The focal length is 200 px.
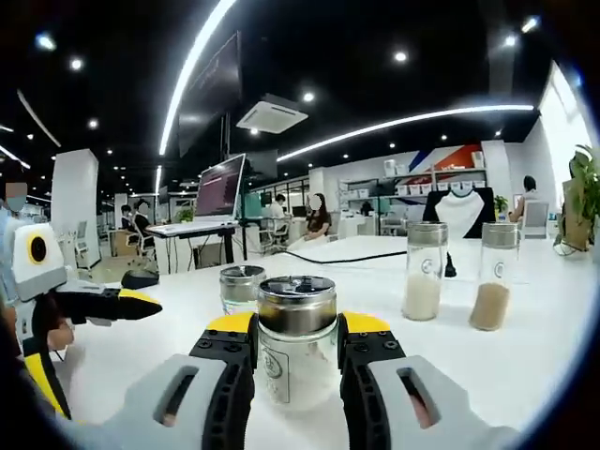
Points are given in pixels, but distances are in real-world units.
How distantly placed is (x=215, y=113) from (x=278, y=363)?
2.387ft

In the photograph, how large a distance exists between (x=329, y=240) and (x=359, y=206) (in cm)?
313.2

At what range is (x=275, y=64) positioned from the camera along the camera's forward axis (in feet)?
6.41

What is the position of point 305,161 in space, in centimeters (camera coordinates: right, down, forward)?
(19.0, -180.3, 544.8)

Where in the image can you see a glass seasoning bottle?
(298, 361)

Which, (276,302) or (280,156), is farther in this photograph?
(280,156)

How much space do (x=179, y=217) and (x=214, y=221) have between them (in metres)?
2.51

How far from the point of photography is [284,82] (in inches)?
94.45

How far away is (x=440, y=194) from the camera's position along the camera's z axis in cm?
91.3

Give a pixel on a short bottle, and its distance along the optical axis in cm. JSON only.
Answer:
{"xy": [241, 287], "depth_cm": 15.3}

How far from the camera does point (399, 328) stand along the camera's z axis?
0.610ft

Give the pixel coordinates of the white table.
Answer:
(525, 366)

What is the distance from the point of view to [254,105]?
2.46 metres

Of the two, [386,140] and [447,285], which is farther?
[386,140]

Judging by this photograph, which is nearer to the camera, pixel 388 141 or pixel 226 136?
pixel 226 136

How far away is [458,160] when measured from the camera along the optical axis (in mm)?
3391

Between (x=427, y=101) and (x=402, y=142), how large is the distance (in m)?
1.99

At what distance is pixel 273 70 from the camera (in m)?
2.09

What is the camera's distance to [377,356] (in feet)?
0.19

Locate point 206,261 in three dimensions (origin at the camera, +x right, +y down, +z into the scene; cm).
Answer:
(-114.6, 45.2, 226.0)
